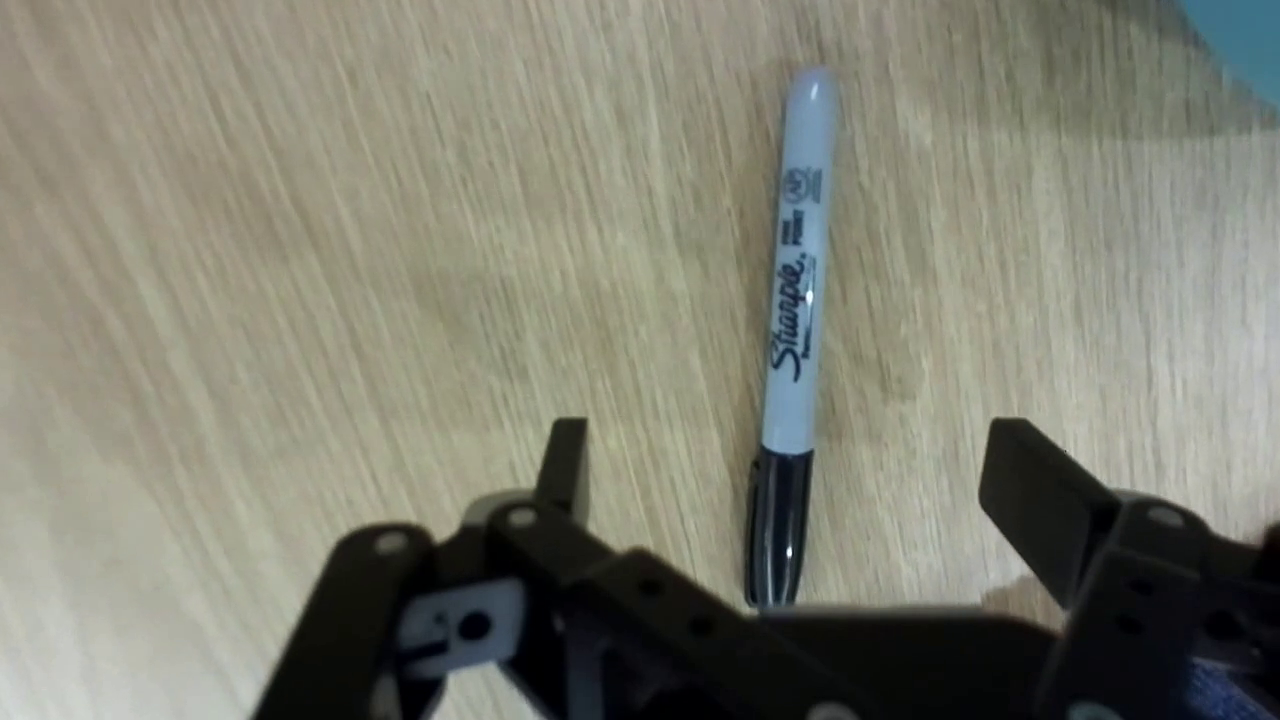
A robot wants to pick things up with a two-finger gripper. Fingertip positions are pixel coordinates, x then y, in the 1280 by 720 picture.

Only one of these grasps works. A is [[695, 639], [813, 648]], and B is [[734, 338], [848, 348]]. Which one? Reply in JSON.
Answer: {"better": "B", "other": "misses"}

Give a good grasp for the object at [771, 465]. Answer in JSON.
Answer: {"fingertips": [[675, 366], [905, 361]]}

